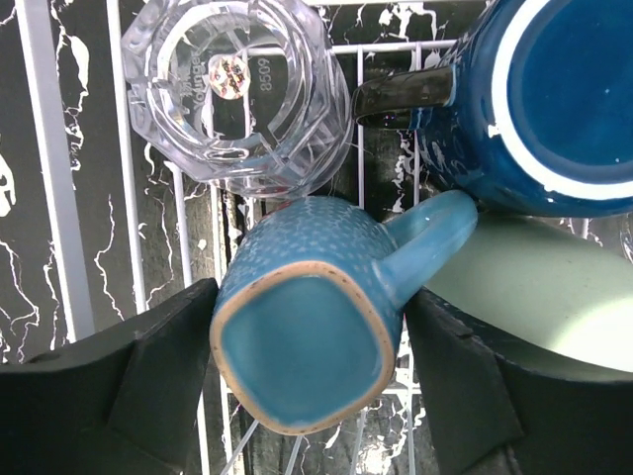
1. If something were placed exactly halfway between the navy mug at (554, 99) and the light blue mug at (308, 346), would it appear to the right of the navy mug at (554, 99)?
no
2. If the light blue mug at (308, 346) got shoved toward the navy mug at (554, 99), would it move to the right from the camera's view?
yes
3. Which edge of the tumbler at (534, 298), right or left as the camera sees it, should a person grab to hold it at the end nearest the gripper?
left
